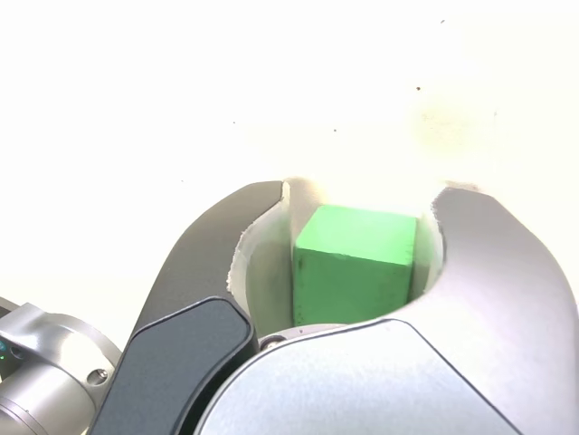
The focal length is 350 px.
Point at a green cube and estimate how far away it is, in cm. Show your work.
Location: (353, 254)
Opposite edges: (293, 265), (412, 265)
Apparent span = 412 - 293 = 119 px
Real span ~ 3.7 cm
Distance from the camera = focal length * real span / apparent span = 350 * 3.7 / 119 = 10.9 cm
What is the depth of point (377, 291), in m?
0.11
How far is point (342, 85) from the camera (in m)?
0.13
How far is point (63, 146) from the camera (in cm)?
19.1
